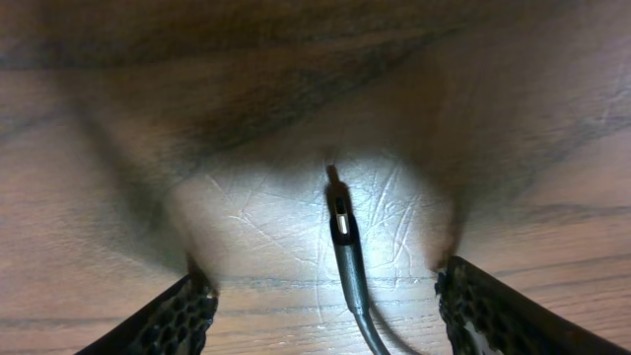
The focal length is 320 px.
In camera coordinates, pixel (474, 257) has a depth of 9 cm.
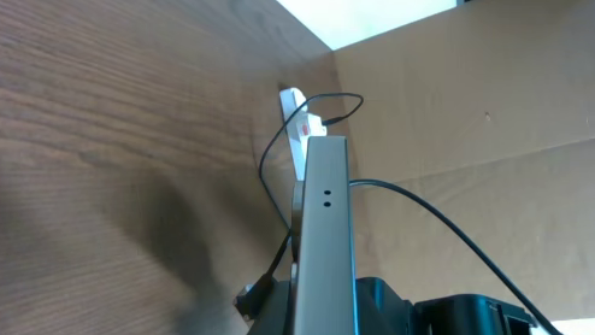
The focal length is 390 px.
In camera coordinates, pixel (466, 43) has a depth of 96 cm.
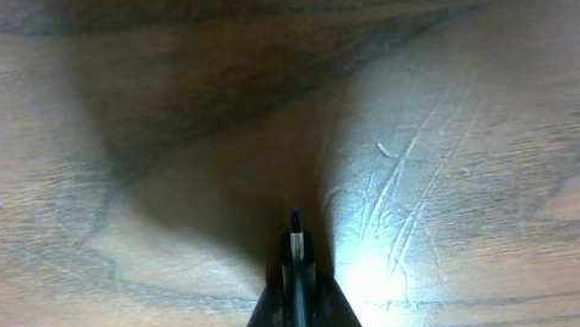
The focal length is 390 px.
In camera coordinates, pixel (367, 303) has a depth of 10 cm.
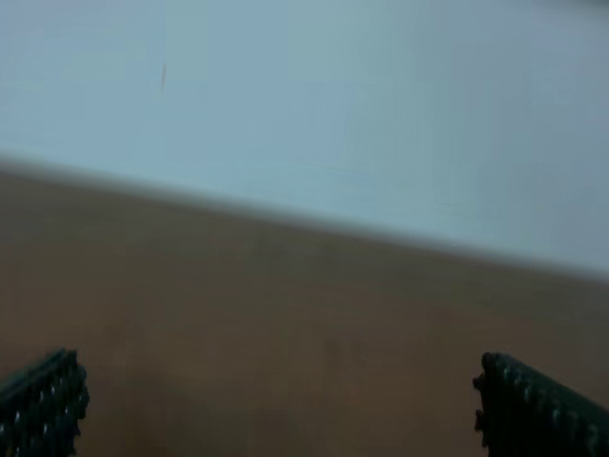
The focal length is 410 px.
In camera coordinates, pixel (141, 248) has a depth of 46 cm.
